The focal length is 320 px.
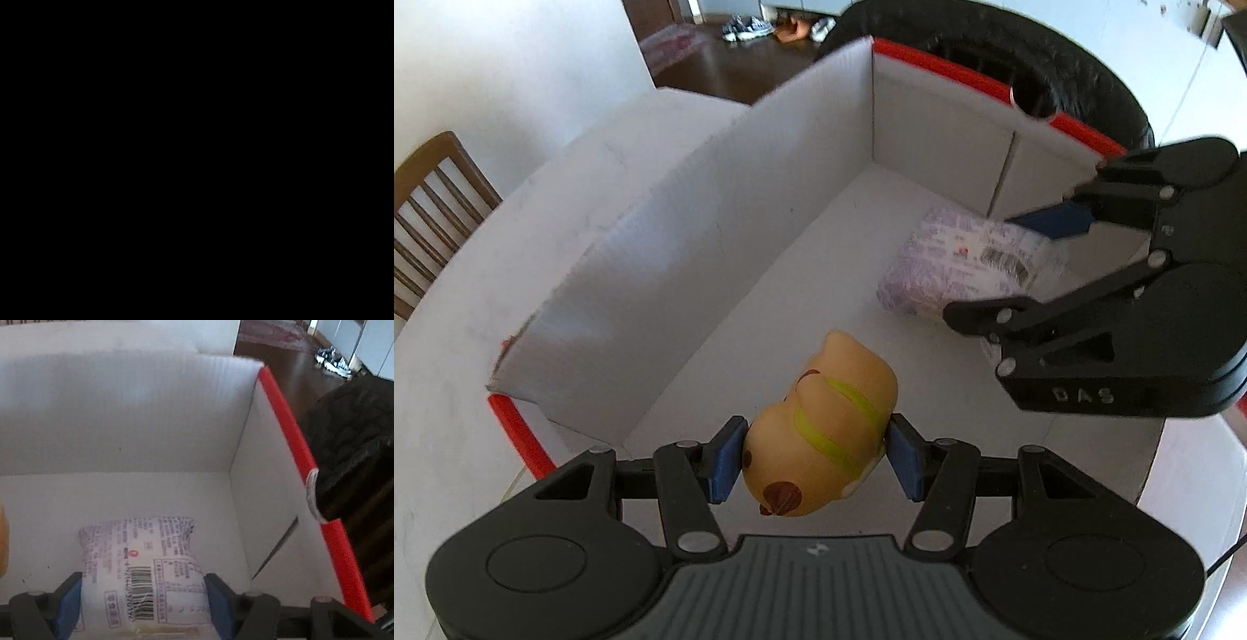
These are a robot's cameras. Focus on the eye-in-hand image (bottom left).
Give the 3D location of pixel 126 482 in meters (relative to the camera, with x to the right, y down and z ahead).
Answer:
(-0.057, 0.002, 0.260)

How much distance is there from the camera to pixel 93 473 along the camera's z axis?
26.0cm

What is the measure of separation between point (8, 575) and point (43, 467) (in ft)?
0.311

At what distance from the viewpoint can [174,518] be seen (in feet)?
0.548

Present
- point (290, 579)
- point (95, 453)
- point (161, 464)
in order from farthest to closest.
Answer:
point (161, 464)
point (95, 453)
point (290, 579)

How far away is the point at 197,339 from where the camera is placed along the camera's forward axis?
1.192m

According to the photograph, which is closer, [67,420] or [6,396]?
[6,396]

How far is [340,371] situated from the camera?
2.180 meters

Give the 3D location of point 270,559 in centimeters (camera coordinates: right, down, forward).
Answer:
(4.7, 4.9, 19.3)

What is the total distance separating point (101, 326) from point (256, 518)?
1.336 feet

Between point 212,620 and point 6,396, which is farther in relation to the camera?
point 6,396

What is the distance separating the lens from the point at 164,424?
23.6 centimetres

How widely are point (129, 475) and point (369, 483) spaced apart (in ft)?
1.433

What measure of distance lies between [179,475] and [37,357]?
0.150 metres

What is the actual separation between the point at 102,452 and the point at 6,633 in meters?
0.186

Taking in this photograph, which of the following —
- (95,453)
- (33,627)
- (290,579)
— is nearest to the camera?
(33,627)

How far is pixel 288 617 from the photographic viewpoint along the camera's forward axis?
87mm

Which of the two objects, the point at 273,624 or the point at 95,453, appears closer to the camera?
the point at 273,624

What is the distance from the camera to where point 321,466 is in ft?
1.735

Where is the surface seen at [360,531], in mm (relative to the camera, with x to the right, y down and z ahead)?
(315, 90, 552)

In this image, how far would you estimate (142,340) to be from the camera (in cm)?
43.5

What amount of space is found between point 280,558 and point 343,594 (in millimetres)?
61

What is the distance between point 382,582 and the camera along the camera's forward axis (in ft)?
1.594
